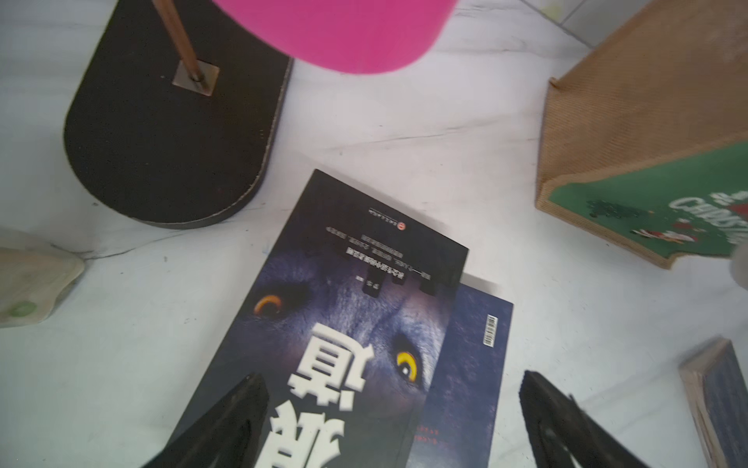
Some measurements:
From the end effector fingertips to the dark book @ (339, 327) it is 10cm.
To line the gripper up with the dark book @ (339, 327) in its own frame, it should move 3cm left and 5cm down.
